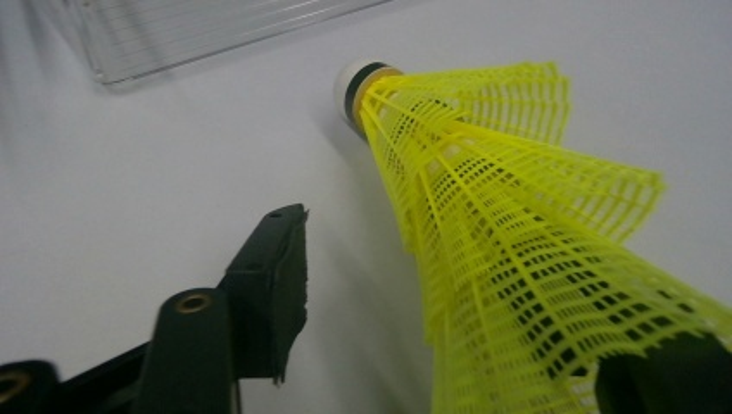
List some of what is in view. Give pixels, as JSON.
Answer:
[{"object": "shuttlecock", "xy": [508, 233]}]

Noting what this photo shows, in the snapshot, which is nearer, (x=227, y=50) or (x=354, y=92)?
(x=354, y=92)

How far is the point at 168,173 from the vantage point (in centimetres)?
14.1

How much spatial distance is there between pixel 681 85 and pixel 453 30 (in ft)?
0.375

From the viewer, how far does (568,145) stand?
0.507ft

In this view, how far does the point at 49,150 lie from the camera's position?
0.473 feet

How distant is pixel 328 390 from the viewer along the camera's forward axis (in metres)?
0.103

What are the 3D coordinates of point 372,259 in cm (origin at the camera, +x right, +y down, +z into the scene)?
(0.2, 1.8, 12.5)

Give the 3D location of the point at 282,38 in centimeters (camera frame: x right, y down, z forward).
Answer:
(-4.2, -8.5, 18.9)

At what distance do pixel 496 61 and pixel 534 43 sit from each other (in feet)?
0.092

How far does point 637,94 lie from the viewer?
0.581ft

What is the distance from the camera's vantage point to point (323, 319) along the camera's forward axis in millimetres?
114

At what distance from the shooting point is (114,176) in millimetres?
139

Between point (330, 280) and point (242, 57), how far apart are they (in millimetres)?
122

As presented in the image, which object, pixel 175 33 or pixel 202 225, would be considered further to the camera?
pixel 175 33

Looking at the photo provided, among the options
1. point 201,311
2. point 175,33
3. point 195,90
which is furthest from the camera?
point 175,33

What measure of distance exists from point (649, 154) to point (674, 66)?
71 mm

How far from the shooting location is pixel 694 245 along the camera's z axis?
13.3cm
